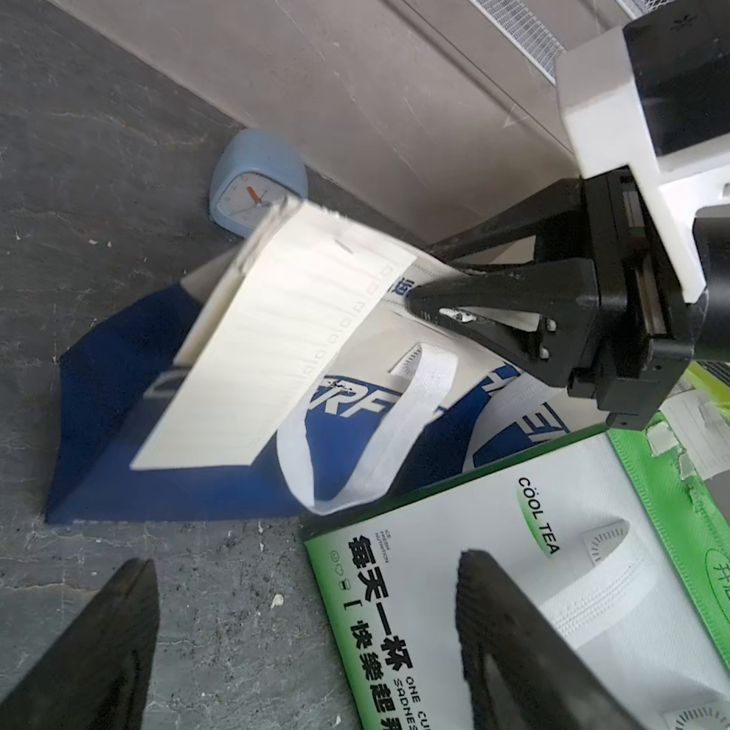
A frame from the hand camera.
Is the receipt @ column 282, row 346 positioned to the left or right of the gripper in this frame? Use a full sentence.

Relative to my fingers, the receipt @ column 282, row 346 is on my left.

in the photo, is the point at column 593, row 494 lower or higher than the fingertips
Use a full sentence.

The point at column 593, row 494 is higher in the photo.

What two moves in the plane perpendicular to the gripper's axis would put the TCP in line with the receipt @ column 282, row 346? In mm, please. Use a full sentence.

In the gripper frame, pointing the fingers straight at the receipt @ column 282, row 346 calls for a shift of 11 mm to the left and 23 mm down.

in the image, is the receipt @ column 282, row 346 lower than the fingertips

No.

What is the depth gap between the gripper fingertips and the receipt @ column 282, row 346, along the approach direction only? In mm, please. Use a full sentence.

For the fingertips to be even with the receipt @ column 282, row 346, the arm must advance 125 mm.

